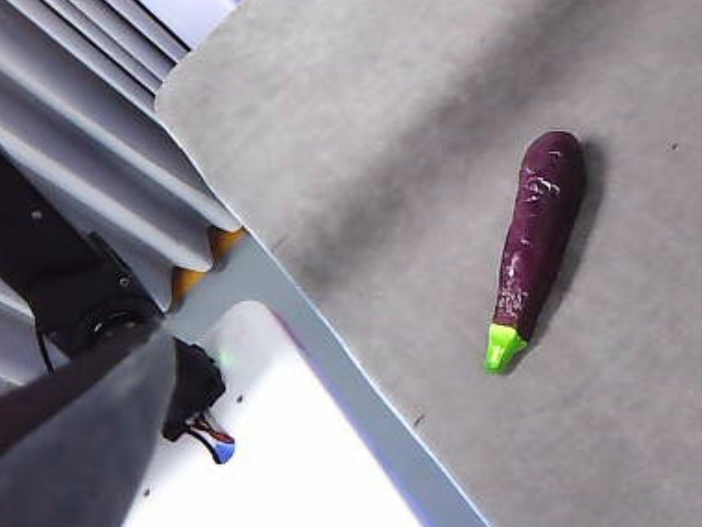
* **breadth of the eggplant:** 1.5 inches.
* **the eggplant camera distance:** 21.6 inches.
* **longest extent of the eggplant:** 6.1 inches.
